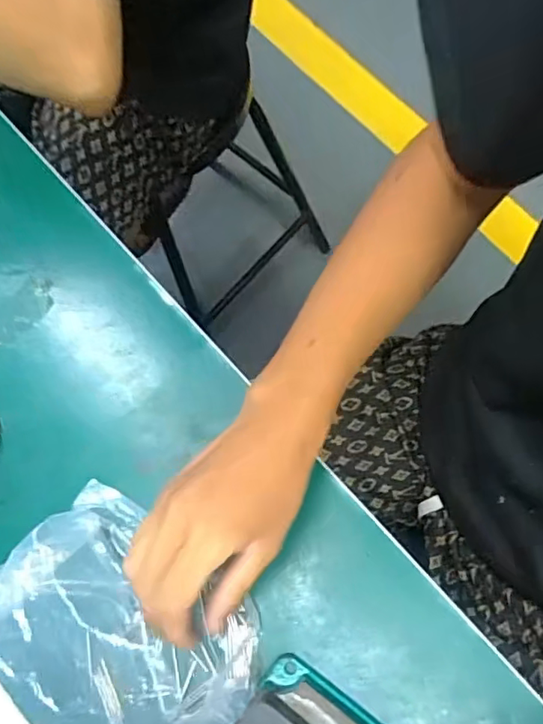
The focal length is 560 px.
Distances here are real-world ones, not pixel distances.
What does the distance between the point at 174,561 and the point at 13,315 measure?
248 mm

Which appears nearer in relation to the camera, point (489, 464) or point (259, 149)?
point (489, 464)

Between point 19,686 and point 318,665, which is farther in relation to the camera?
point 318,665

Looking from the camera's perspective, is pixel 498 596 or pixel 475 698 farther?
pixel 498 596

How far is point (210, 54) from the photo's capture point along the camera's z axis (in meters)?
0.75

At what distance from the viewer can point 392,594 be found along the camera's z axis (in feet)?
1.10

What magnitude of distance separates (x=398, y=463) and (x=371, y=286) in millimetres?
223

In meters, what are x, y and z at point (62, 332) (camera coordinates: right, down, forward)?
(-0.148, -0.011, 0.437)

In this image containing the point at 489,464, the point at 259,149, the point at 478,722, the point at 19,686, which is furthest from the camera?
the point at 259,149

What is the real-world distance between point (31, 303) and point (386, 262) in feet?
0.85

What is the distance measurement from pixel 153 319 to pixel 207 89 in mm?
457

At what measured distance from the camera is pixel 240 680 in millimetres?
308

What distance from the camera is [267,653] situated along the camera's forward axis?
31.7 centimetres

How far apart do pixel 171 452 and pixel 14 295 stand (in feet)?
0.56

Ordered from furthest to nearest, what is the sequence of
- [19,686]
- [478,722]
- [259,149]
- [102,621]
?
[259,149] → [102,621] → [478,722] → [19,686]

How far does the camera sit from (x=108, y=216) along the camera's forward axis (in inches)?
30.86

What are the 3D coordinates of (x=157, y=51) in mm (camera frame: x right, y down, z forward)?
(-111, -300, 697)

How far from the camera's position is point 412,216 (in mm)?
393

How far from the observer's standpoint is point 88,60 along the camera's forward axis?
19.34 inches

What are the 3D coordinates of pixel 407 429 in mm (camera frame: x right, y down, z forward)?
(132, 73, 527)

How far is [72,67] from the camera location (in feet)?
1.61

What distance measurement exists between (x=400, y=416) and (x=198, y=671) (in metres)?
0.30

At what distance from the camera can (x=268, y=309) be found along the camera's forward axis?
1.31 meters
